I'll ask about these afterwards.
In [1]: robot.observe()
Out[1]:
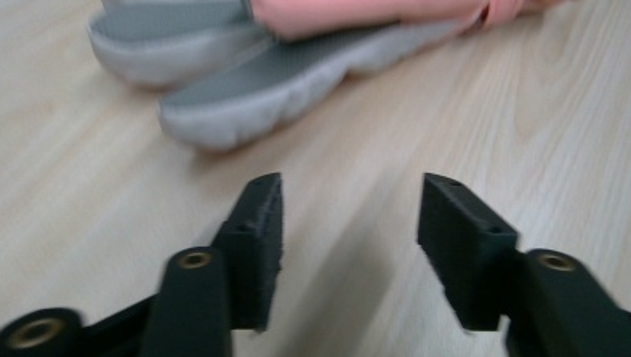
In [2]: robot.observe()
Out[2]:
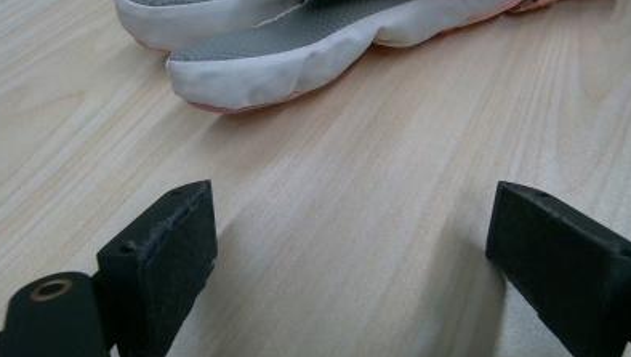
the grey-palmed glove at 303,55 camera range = 107 mm.
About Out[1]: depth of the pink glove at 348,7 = 124 mm.
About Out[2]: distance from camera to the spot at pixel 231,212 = 110 mm.
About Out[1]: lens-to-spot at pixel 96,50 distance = 122 mm.
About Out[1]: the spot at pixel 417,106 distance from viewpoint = 150 mm.
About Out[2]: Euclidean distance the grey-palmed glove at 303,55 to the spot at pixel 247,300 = 74 mm.
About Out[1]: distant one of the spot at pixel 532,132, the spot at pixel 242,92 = The spot at pixel 532,132.
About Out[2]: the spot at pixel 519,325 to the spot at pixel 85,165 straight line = 143 mm.
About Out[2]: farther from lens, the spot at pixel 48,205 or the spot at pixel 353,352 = The spot at pixel 48,205.
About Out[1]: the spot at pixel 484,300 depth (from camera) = 70 mm.
